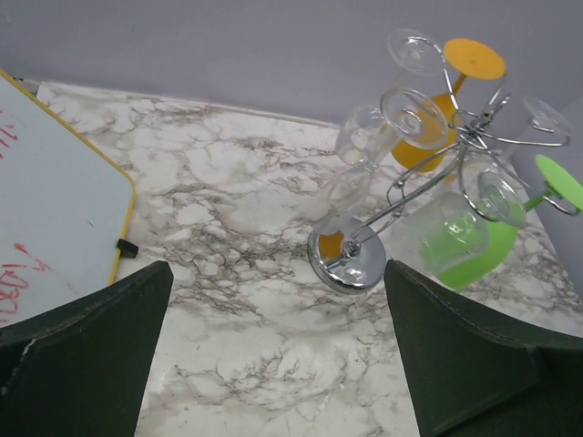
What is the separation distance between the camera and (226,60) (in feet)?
2.110

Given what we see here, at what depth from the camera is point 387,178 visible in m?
0.776

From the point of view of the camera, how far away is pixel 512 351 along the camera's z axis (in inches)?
2.48

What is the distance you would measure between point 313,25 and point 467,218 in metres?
0.450

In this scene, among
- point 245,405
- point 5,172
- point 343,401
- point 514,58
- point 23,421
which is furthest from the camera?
point 514,58

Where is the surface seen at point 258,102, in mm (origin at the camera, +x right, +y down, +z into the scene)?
(-75, -250, 739)

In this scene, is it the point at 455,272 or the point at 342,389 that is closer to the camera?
the point at 455,272

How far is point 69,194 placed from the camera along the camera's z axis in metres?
0.429

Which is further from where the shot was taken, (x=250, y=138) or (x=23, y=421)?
(x=250, y=138)

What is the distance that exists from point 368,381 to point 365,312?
4.25 inches

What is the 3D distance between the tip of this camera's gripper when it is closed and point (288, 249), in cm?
45.9

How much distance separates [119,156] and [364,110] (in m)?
0.437

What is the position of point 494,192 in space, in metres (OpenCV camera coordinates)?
(0.174, -0.027, 0.309)

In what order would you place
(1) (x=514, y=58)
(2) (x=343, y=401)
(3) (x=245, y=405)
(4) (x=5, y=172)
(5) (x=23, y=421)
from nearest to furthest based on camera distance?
(5) (x=23, y=421), (4) (x=5, y=172), (3) (x=245, y=405), (2) (x=343, y=401), (1) (x=514, y=58)

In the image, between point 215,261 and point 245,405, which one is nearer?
point 245,405

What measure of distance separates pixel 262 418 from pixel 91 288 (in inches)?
10.86

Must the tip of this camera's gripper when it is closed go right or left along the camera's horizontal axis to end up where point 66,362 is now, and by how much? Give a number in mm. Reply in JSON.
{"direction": "left", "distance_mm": 45}

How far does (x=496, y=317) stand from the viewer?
87 millimetres

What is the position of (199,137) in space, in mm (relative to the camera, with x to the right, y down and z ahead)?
(-176, -160, 665)

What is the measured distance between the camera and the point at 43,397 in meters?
0.074

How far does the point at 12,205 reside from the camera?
0.361 m

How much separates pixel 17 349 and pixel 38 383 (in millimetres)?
10

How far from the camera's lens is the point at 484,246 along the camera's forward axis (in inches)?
13.22

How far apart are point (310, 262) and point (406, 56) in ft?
1.151

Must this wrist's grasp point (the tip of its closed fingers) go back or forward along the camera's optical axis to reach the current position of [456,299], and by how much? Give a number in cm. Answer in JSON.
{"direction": "back", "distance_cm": 4.9}

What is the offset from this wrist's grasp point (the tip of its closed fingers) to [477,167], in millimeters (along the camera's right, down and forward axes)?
(174, -69, 174)

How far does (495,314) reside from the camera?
0.287 ft
